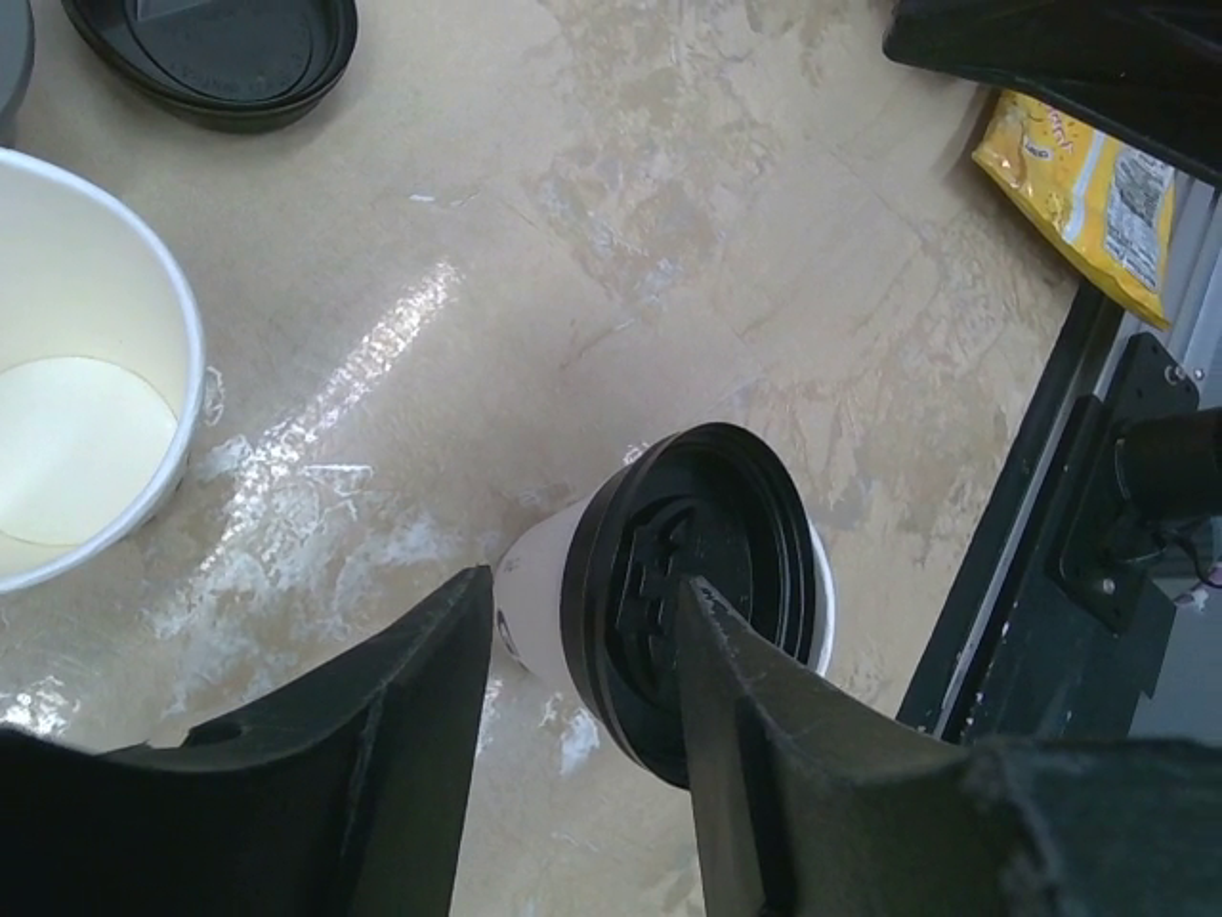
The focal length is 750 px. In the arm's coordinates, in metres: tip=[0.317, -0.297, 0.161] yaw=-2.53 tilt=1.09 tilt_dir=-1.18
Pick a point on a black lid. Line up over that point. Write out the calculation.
Black lid: at (707, 505)
Where the gripper would land: (442, 601)
Error right in the picture ~ 0.052 m
Error up in the picture ~ 0.025 m
Picture right, in the arm's axes = (cos(yaw), sin(yaw)) = (cos(-2.53), sin(-2.53)) = (-0.819, -0.574)
Picture up, in the arm's axes = (-sin(yaw), cos(yaw)) = (0.574, -0.819)
Move = error right * picture right + error up * picture up = 0.052 * (-0.819, -0.574) + 0.025 * (0.574, -0.819) = (-0.028, -0.050) m
Target = tip + move = (0.317, -0.297) + (-0.028, -0.050) = (0.289, -0.347) m
Length of the move = sqrt((-0.028)**2 + (-0.050)**2) = 0.057 m
Lined up before the move (within 0.02 m)? 0.057 >= 0.02, so no
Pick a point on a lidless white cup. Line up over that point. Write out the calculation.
Lidless white cup: at (100, 316)
Where the gripper would land: (442, 601)
Error right in the picture ~ -0.110 m
Error up in the picture ~ 0.076 m
Picture right, in the arm's axes = (cos(yaw), sin(yaw)) = (cos(-2.53), sin(-2.53)) = (-0.819, -0.574)
Picture up, in the arm's axes = (-sin(yaw), cos(yaw)) = (0.574, -0.819)
Move = error right * picture right + error up * picture up = -0.110 * (-0.819, -0.574) + 0.076 * (0.574, -0.819) = (0.134, 0.001) m
Target = tip + move = (0.317, -0.297) + (0.134, 0.001) = (0.451, -0.296) m
Length of the move = sqrt(0.134**2 + 0.001**2) = 0.134 m
Lined up before the move (within 0.02 m)? 0.134 >= 0.02, so no
